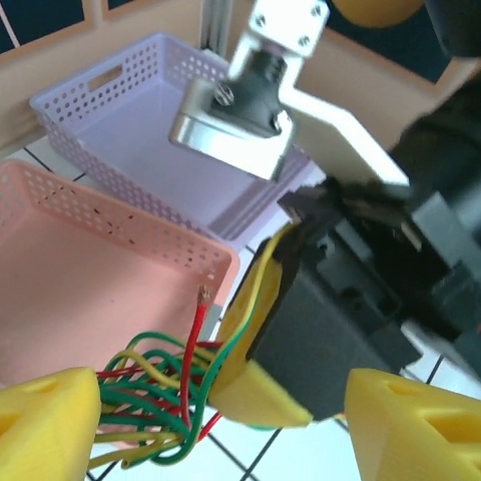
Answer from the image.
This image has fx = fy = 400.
[request] Horizontal alignment with the pink basket at <63, 271> requires moving which way, left or right?
[reply] left
[request] In this picture, how far from the camera is the pink basket at <63, 271>? Answer in cm.
[reply] ~46.6 centimetres
